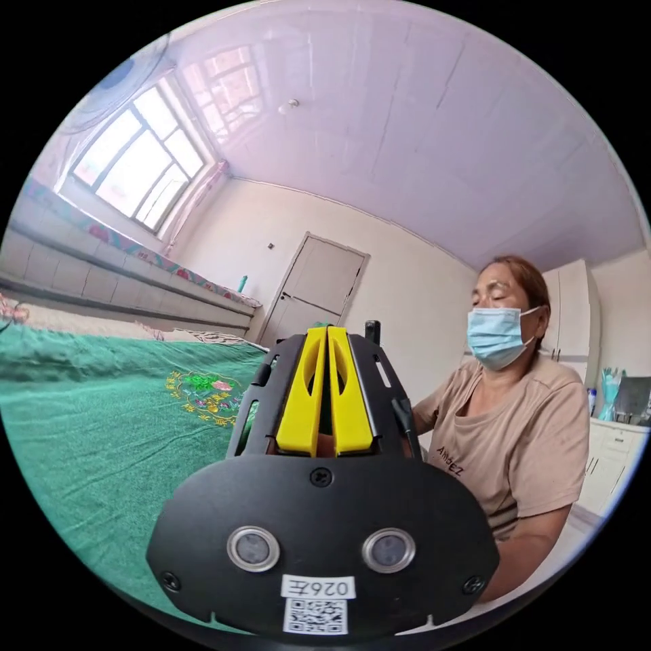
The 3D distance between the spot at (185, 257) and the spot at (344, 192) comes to 4.66 metres.
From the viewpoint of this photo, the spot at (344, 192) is 4.18 metres away.
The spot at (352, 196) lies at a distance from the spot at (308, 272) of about 2.38 metres.
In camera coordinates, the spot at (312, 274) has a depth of 4.40 metres.
